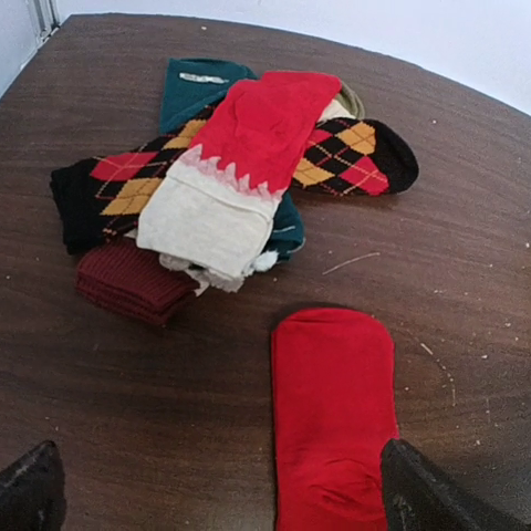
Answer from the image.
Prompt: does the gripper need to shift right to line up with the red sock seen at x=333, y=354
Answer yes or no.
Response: yes

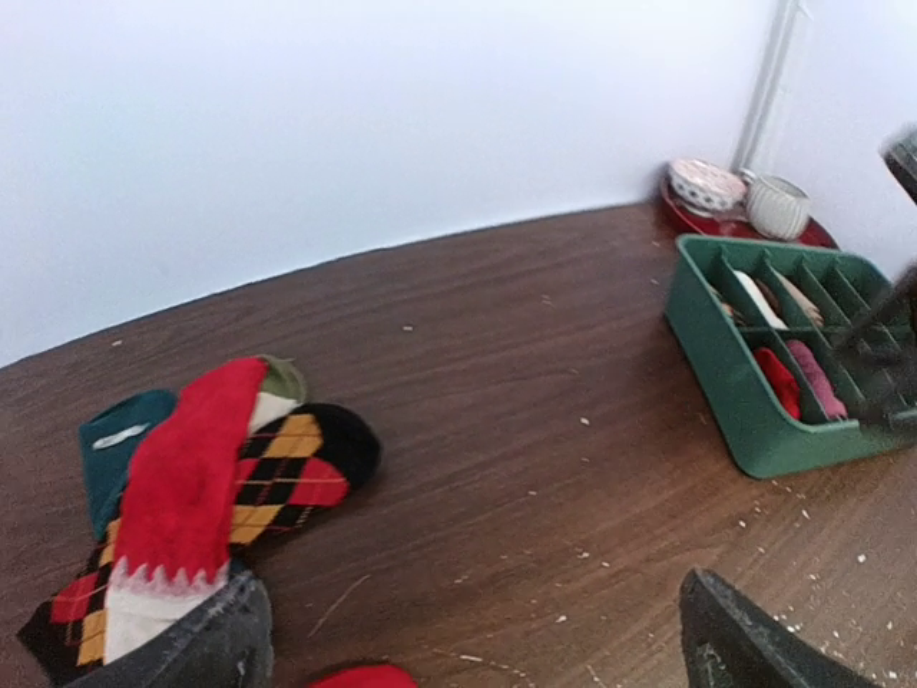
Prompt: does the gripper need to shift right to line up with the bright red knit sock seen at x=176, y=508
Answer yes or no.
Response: no

